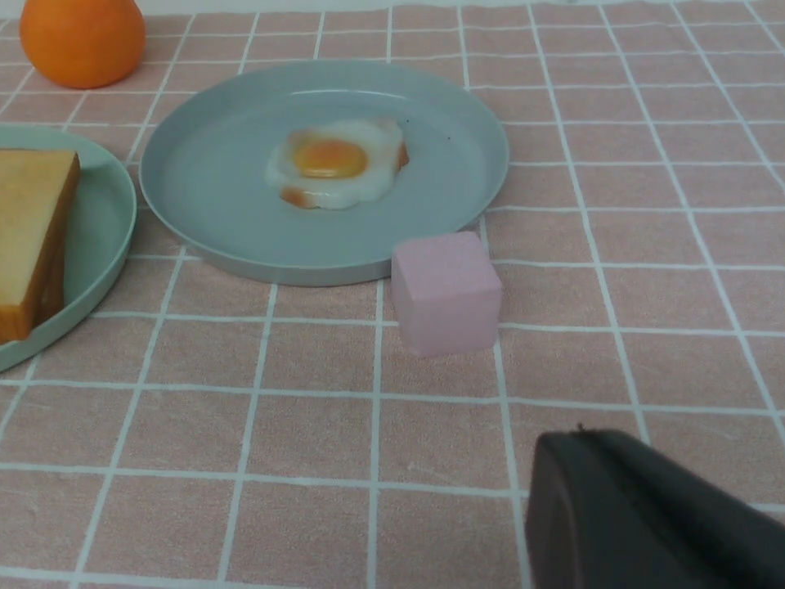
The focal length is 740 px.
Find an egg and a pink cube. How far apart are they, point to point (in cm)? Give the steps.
Egg: at (336, 164), depth ≈ 38.5 cm
Pink cube: at (446, 293), depth ≈ 27.8 cm
Difference in the image plane ≈ 7.7 cm
Depth difference = 38.5 - 27.8 = 10.7 cm
Distance = √(difference in the image plane² + depth difference²) = √(7.7² + 10.7²) = 13.2 cm
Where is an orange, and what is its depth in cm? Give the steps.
Pixel: (82, 35)
Opposite edges: (22, 44), (144, 44)
Size in the image = 144 - 22 = 122 px
True size ≈ 7.3 cm
Depth = focal length · true size / size in the image = 740 · 7.3 / 122 = 44.3 cm
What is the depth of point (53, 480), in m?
0.271
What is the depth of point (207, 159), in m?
0.407
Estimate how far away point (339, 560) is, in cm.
24.1
